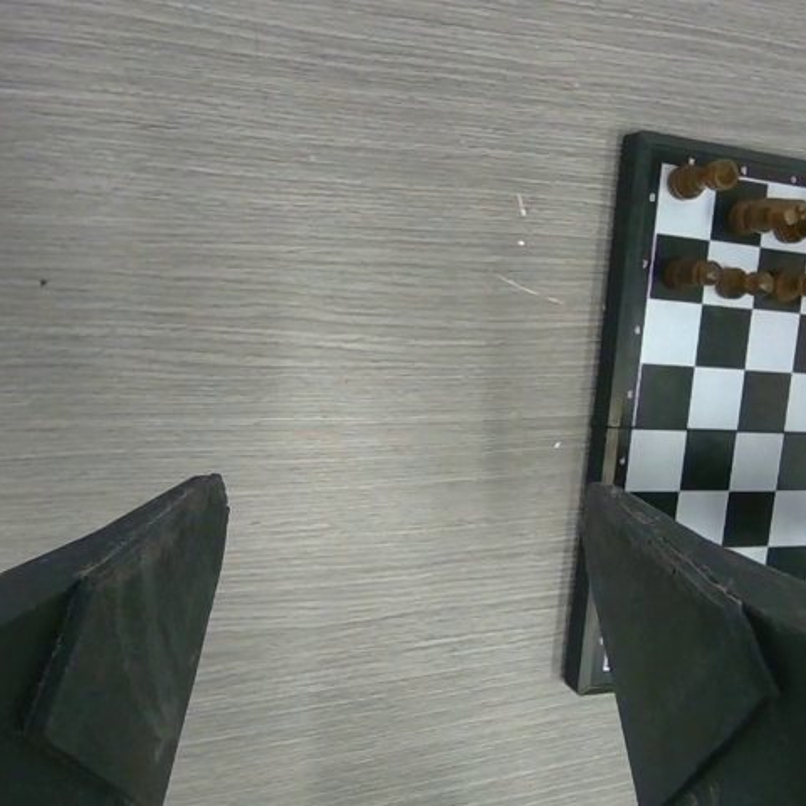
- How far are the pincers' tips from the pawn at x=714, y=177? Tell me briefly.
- Something like 25.1cm.
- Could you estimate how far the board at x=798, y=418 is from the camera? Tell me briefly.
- 39.4cm from the camera.
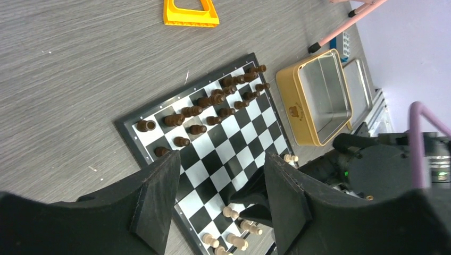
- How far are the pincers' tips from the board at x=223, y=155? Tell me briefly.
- Something like 23.9cm.
